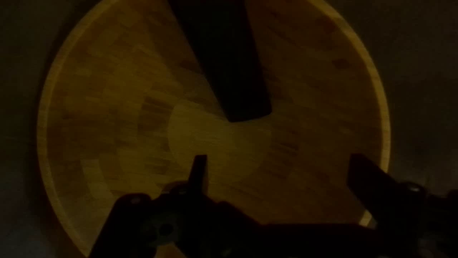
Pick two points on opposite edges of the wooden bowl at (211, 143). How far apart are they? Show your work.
Actual size ≈ 27.7 cm
Opposite edges: (38, 133), (385, 96)
Apparent size = √((385 - 38)² + (133 - 96)²) = 349 px
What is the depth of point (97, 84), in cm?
24.4
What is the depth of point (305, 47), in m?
0.256
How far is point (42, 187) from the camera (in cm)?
22.0
